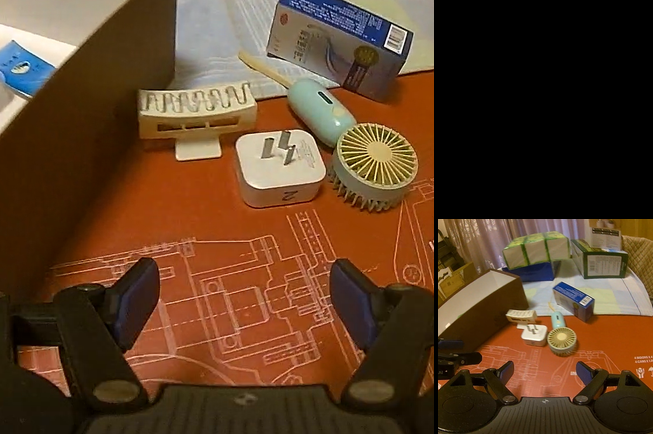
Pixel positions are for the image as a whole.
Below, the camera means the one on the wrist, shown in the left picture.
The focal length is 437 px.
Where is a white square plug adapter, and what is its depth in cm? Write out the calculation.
Location: (281, 168)
Edge pixels: (237, 172), (324, 163)
Span in the image = √((324 − 237)² + (172 − 163)²) = 87 px
Real span ≈ 6.1 cm
Depth = focal length × real span ÷ span in the image = 437 × 6.1 ÷ 87 = 30.6 cm
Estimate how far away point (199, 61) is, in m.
0.39
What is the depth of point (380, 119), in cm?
37.4
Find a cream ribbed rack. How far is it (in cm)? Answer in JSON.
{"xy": [196, 108], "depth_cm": 30.3}
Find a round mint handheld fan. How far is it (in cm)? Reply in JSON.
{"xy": [366, 164], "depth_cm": 29.8}
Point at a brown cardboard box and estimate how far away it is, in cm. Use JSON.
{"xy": [34, 152], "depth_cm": 20.1}
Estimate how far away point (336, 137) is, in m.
0.32
